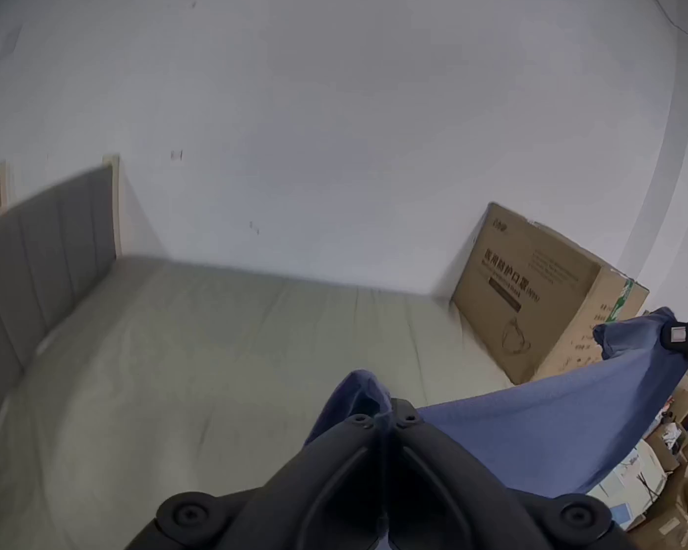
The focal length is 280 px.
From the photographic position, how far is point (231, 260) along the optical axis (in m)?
1.051

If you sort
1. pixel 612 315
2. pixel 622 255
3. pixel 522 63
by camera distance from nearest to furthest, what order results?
pixel 612 315, pixel 522 63, pixel 622 255

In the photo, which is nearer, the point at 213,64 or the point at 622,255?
the point at 213,64

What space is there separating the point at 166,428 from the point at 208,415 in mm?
97

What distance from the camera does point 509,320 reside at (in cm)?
88.6

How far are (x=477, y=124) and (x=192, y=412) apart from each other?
1272mm

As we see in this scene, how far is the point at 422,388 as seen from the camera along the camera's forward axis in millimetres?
708

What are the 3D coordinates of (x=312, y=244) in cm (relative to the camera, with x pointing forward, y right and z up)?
(106.5, -12.3, 11.7)

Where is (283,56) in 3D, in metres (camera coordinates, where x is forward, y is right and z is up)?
(0.727, -0.223, 0.707)

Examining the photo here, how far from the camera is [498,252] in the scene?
3.292ft

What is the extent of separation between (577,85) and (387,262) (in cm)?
129.6

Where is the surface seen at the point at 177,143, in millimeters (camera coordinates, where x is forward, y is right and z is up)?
(813, -597, 453)

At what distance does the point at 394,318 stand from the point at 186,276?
2.535 feet

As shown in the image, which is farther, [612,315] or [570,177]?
[570,177]

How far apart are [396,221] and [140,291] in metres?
0.965

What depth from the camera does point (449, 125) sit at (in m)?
0.897

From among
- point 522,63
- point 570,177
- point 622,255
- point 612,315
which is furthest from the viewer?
point 622,255

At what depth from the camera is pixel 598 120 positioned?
88.4 cm

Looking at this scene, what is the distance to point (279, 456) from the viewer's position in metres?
0.463

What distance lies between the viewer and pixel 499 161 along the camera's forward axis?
3.225 feet

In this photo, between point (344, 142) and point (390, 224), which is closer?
point (344, 142)

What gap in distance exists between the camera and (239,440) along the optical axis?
1.550ft

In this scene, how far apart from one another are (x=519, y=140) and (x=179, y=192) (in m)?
1.366
